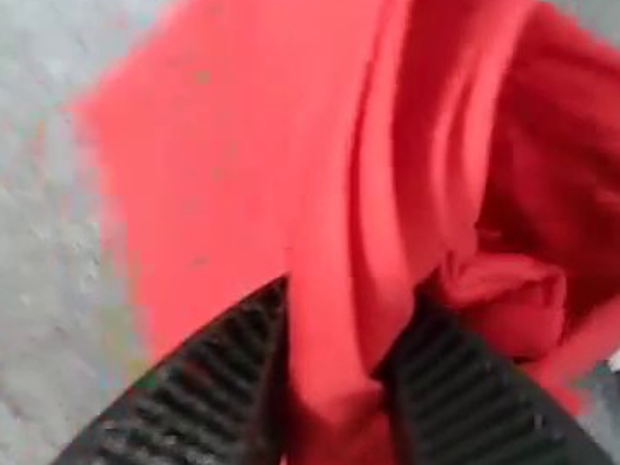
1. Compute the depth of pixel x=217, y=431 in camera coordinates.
It's about 0.099 metres away.
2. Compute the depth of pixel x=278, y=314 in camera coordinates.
It's about 0.123 metres away.
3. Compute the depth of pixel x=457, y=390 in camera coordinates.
It's about 0.106 metres away.
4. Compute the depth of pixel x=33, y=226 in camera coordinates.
It's about 0.271 metres away.
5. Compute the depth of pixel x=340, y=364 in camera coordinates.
It's about 0.116 metres away.
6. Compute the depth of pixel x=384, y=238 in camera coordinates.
It's about 0.113 metres away.
